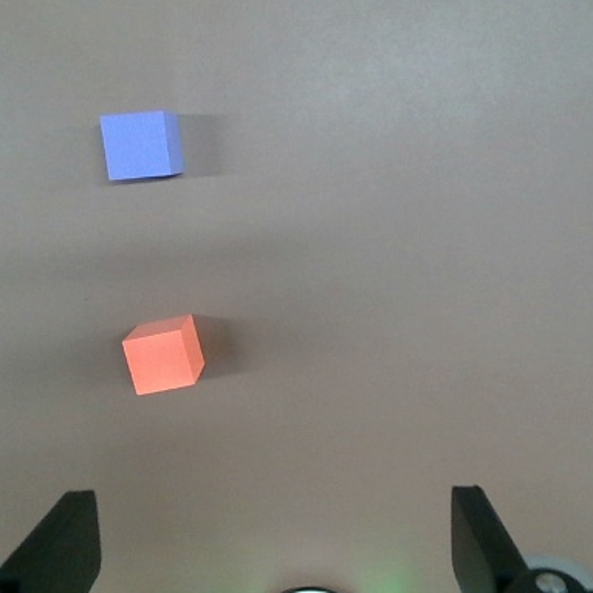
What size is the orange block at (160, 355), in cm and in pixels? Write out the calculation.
Actual span ≈ 7.5 cm
Endpoints: (127, 364), (199, 346)
Span in pixels = √((199 - 127)² + (364 - 346)²) = 74 px
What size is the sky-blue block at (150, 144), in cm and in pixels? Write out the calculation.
Actual span ≈ 7.1 cm
Endpoints: (104, 149), (180, 141)
Span in pixels = √((180 - 104)² + (149 - 141)²) = 76 px
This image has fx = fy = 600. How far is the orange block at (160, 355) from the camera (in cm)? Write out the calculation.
Depth = focal length × actual span / span in pixels = 600 × 7.5 / 74 = 60.8 cm
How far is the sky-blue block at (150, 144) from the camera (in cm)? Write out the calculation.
Depth = focal length × actual span / span in pixels = 600 × 7.1 / 76 = 56.1 cm
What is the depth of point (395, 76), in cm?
60.7
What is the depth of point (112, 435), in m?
0.698
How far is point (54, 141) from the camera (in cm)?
62.2
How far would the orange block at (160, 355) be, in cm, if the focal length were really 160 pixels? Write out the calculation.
Depth = focal length × actual span / span in pixels = 160 × 7.5 / 74 = 16.2 cm
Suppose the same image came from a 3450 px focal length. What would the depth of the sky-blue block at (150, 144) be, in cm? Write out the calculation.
Depth = focal length × actual span / span in pixels = 3450 × 7.1 / 76 = 322.3 cm
